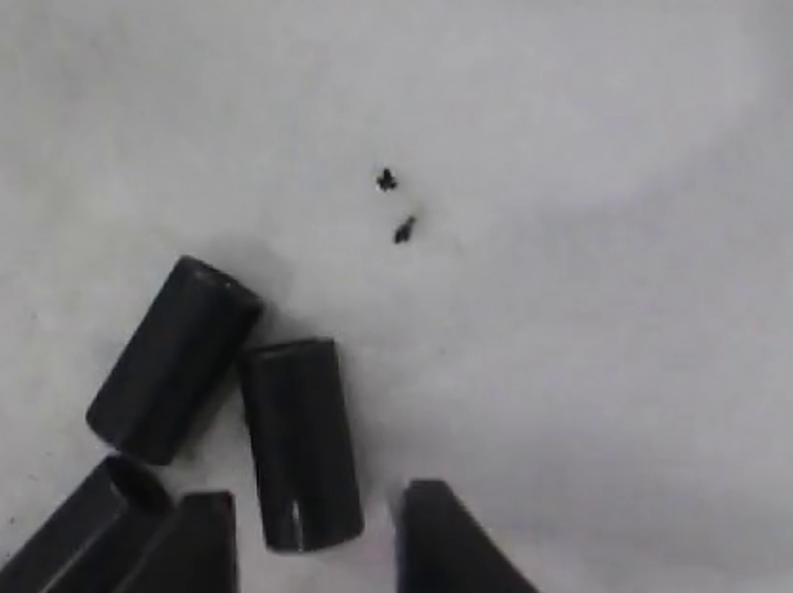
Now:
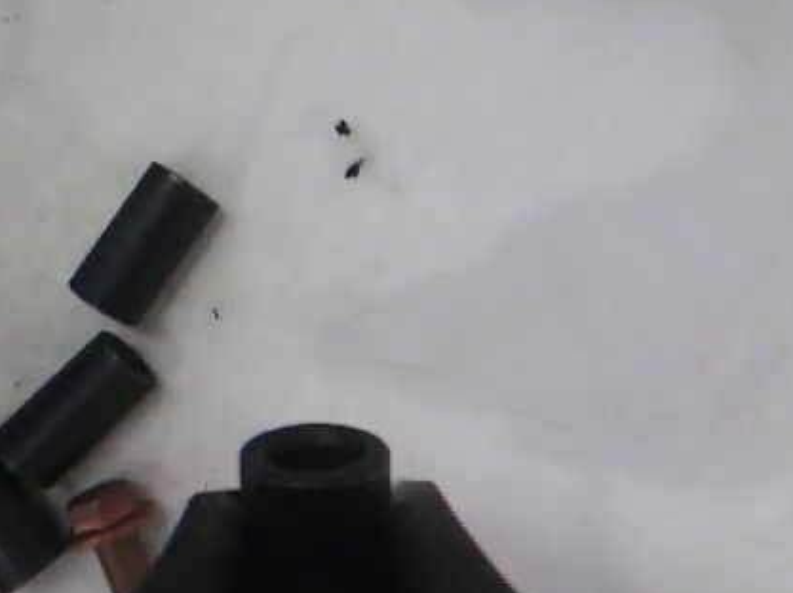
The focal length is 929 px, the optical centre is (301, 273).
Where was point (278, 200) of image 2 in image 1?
[321, 278]
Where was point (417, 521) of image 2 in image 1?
on the gripper
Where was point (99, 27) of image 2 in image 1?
[91, 80]
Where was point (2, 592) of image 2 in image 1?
out of view
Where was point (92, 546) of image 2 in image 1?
out of view
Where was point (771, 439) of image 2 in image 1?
out of view
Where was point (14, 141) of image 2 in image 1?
out of view
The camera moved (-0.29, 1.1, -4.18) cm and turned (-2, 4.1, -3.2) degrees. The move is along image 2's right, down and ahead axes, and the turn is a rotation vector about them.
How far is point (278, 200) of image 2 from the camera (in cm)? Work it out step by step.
In image 1: (321, 278)
Lens distortion: small
Corrected for the turn = (321, 278) rotated by (2, -4.1, 3.2) degrees = (255, 245)
Parallax in y = 245 - 200 = 45 px
Pixels from centre = 245 - 273 = -28 px
Depth = (focal length · move down - pixels from centre · move ahead) / parallax = (929 · 1.1 - (-28) · (-4.18)) / 45 = (1021.9 - 117.04) / 45 = 904.86 / 45 = 20.1 cm
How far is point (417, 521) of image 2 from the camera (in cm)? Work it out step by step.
In image 1: it moves with the camera, so can't triangulate
Depth ≈ 10.2 cm
